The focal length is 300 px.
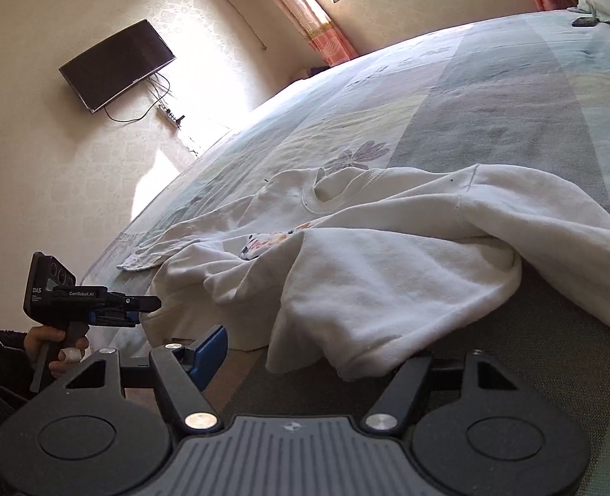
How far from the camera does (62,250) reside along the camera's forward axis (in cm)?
140.3

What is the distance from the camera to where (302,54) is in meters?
2.44

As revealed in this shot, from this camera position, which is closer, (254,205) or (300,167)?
(254,205)

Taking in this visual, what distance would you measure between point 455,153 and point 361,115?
0.927 ft

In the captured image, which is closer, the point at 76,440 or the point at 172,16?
the point at 76,440

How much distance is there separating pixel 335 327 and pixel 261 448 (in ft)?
0.23

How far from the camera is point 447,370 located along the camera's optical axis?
80mm

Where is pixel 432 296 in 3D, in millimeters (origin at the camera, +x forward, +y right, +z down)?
(112, 50, 18)

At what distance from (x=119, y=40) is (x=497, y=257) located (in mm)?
2294

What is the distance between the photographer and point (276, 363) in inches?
5.89

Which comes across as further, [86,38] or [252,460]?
[86,38]

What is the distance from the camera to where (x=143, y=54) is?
5.002 ft

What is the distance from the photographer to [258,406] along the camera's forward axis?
0.612ft

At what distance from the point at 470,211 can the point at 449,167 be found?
0.15m

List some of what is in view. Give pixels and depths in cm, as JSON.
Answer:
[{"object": "sweatshirt", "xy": [385, 275], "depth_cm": 12.5}, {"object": "wall-mounted television", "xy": [116, 66], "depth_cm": 142.1}]

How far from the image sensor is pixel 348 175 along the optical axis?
302 mm

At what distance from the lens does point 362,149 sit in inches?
16.07

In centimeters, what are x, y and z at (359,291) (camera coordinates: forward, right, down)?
(12.2, 2.2, 1.8)
